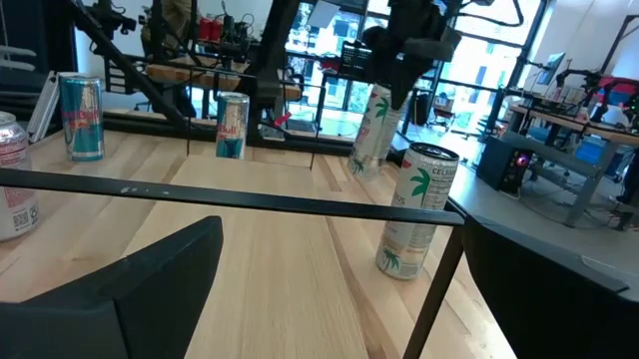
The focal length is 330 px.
[request] distance from fingertips to the silver Diet Coke can @ (18, 200) in mm? Tell me briefly.
[reply] Approximately 392 millimetres.
